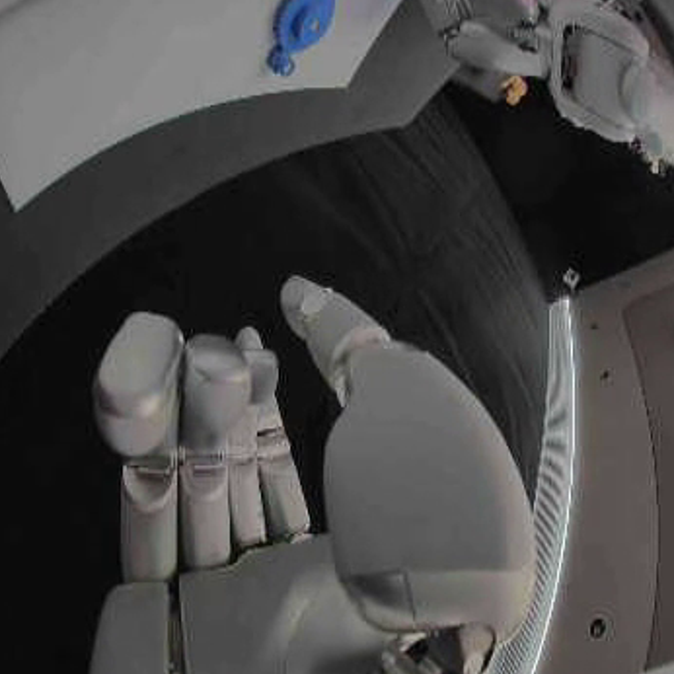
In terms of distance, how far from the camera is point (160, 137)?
0.17 m

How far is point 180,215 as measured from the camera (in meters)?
0.28

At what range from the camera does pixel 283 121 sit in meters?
0.30

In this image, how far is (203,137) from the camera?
0.22 metres

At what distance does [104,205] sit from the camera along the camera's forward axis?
0.540 ft

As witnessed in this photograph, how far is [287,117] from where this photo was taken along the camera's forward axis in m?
0.30

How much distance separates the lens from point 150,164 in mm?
184

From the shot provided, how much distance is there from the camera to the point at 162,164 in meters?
0.20

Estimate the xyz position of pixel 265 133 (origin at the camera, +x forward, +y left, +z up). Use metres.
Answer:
(0.299, 0.086, 0.215)

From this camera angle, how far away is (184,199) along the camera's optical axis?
26.8 cm
